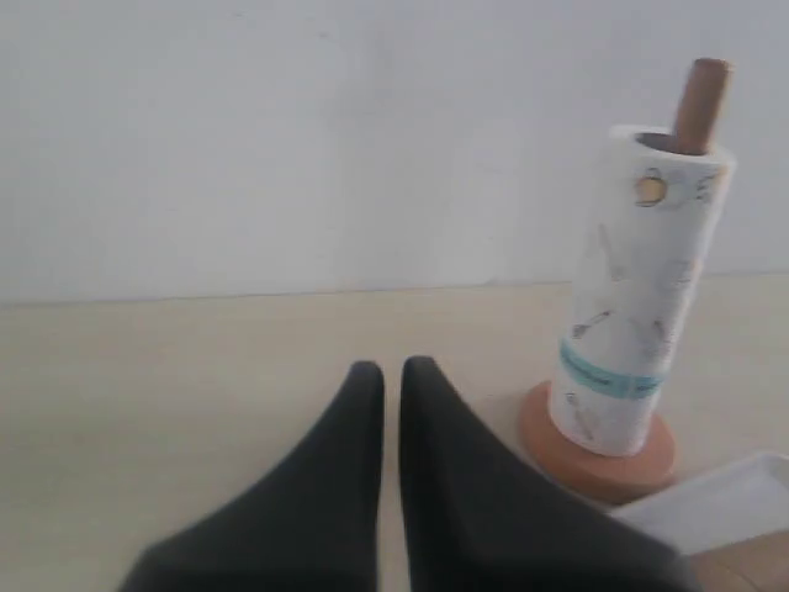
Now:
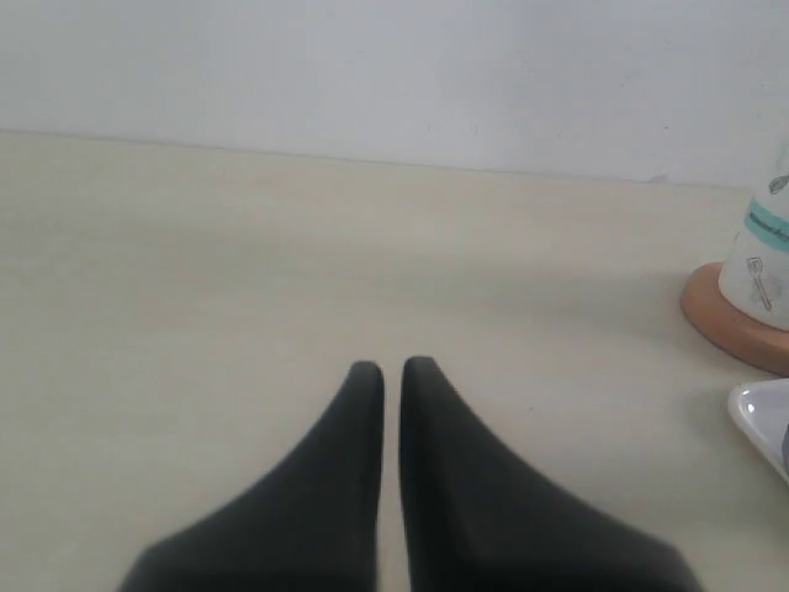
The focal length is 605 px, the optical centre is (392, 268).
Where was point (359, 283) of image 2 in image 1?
[203, 464]
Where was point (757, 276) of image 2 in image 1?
[576, 410]
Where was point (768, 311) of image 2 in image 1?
[590, 440]
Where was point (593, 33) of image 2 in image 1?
[416, 162]
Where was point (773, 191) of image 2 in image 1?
[576, 336]
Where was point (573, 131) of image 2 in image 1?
[412, 246]
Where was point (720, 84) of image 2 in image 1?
[535, 194]
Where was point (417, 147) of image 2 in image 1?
[263, 277]
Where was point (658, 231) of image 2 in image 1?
[498, 340]
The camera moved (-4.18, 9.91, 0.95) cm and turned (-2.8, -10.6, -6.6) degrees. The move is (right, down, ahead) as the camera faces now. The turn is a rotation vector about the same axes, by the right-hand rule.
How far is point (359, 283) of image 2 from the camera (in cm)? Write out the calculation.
Match in image 1: (203, 464)
Lens distortion: small
Corrected for the turn = (203, 464) rotated by (2.8, 10.6, 6.6) degrees = (304, 409)
Disparity in y = 409 - 283 = 126 px
Pixels from centre = 409 - 268 = 141 px
Depth = (focal length * move down - pixels from centre * move ahead) / disparity = (605 * 9.91 - 141 * 0.95) / 126 = (5995.55 - 133.95) / 126 = 5861.6 / 126 = 46.5 cm
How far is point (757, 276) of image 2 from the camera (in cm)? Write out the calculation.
Match in image 1: (576, 410)
Lens distortion: small
Corrected for the turn = (576, 410) rotated by (2.8, 10.6, 6.6) degrees = (686, 417)
Disparity in y = 417 - 276 = 141 px
Pixels from centre = 417 - 268 = 149 px
Depth = (focal length * move down - pixels from centre * move ahead) / disparity = (605 * 9.91 - 149 * 0.95) / 141 = (5995.55 - 141.55) / 141 = 5854 / 141 = 41.5 cm
